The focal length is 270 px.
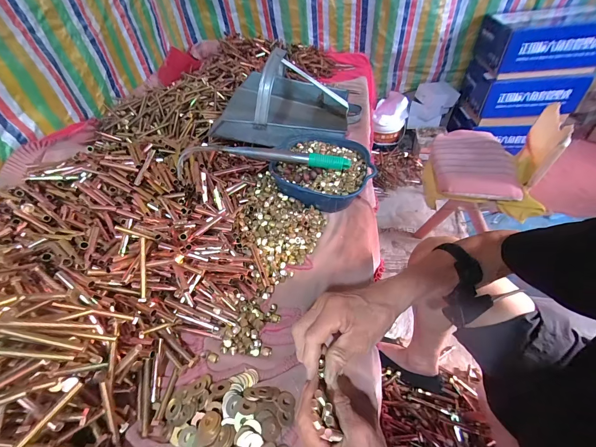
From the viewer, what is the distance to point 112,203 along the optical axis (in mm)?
573

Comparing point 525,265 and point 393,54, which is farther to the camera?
point 393,54

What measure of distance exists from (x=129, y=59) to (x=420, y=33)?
4.491 feet

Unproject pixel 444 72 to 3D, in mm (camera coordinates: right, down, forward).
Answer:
(831, -858, 1549)

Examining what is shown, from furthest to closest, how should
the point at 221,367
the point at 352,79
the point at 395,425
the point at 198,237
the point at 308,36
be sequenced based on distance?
the point at 308,36
the point at 352,79
the point at 395,425
the point at 198,237
the point at 221,367

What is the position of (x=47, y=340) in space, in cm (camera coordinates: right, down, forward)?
(-29.1, 13.6, 31.7)

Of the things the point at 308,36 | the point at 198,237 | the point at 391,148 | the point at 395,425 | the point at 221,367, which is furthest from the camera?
the point at 391,148

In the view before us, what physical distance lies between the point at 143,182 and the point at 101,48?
78.3 centimetres

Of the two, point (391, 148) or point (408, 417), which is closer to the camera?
point (408, 417)

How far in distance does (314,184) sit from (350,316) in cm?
31.5

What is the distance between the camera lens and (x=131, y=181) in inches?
22.91

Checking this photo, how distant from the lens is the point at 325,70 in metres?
1.263

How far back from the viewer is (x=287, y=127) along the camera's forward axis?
715mm

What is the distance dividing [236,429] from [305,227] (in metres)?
0.351

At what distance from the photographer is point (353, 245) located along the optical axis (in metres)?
0.553

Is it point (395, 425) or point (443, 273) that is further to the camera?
point (395, 425)

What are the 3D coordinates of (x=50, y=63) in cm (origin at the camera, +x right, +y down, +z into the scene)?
(-76.2, -49.3, 84.2)

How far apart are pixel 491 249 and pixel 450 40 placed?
1585mm

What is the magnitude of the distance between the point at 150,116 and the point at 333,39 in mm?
1070

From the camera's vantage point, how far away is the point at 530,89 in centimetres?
124.5

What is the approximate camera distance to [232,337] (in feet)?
1.411

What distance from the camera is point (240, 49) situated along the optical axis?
1.173 meters

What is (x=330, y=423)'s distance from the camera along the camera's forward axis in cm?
27.6
